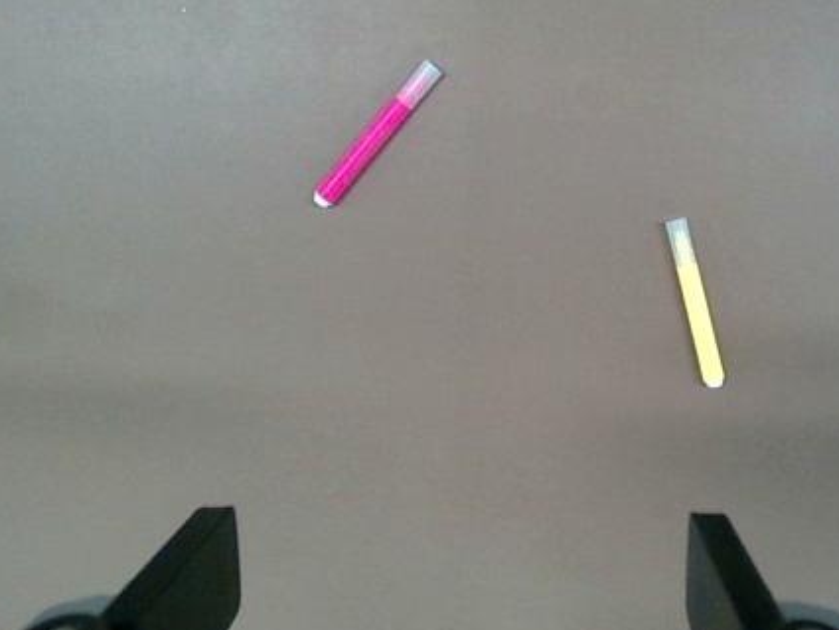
The off-center distance of the yellow pen seen at <678, 228> from the gripper centerline is 13.2 centimeters right.
Straight-line range from the fingertips to the magenta pen seen at <395, 111>: 43.6 centimeters.
Looking down the gripper's axis, the fingertips are behind the yellow pen seen at <678, 228> by 41.5 centimeters.
In the wrist camera frame, the gripper points at the yellow pen seen at <678, 228> by going up.
